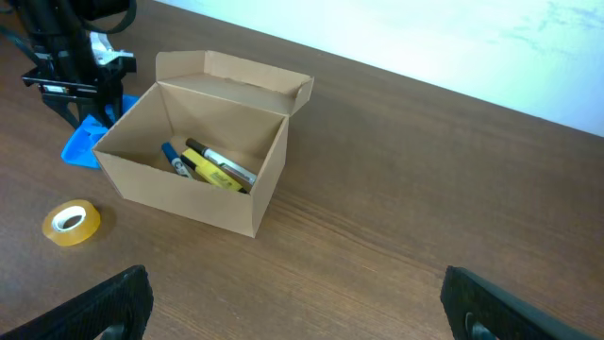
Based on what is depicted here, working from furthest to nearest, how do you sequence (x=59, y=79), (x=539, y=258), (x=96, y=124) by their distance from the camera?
(x=96, y=124) → (x=539, y=258) → (x=59, y=79)

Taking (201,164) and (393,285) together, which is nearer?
(393,285)

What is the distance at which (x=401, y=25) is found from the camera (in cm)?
59.3

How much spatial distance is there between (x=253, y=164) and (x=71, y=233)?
24.5cm

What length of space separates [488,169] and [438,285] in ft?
0.80

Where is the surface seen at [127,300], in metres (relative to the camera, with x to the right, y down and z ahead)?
(-0.046, 0.036, 0.082)

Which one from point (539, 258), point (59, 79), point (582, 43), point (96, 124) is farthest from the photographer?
point (582, 43)

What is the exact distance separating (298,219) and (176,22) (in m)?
0.58

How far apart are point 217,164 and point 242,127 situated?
0.223 feet

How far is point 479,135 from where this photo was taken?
0.56 metres

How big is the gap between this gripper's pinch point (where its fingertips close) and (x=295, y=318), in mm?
284

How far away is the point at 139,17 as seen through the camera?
0.71 metres

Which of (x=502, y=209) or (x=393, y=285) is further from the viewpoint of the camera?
(x=502, y=209)

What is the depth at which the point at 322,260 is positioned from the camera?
15.34 inches

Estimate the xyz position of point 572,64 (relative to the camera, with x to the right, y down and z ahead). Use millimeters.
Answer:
(479, -183, 532)

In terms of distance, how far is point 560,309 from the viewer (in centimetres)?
37.8

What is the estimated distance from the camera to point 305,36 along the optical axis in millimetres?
688

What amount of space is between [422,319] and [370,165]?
23.0cm

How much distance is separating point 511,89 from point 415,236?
40.0cm

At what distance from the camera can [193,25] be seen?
71.2cm

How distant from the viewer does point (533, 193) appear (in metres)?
0.49

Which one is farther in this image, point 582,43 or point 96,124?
point 582,43

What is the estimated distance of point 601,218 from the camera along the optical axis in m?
0.47

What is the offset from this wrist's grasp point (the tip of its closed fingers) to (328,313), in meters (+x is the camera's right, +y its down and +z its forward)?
(0.034, 0.131, 0.257)

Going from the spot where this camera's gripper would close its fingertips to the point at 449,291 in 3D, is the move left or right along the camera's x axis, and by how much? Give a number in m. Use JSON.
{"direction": "right", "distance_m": 0.045}

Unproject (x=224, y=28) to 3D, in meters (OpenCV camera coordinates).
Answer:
(-0.176, -0.329, 0.715)

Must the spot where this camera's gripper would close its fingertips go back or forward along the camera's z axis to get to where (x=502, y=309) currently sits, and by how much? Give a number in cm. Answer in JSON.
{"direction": "back", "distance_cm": 2.6}
